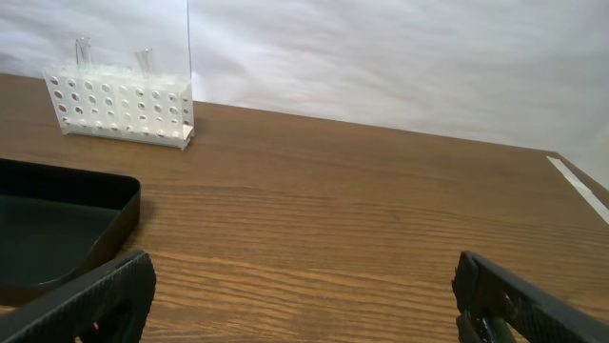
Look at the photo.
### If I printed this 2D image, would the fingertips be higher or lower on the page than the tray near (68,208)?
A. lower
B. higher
A

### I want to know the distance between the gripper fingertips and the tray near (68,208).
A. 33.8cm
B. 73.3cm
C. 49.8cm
A

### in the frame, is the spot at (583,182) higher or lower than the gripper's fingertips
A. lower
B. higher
B

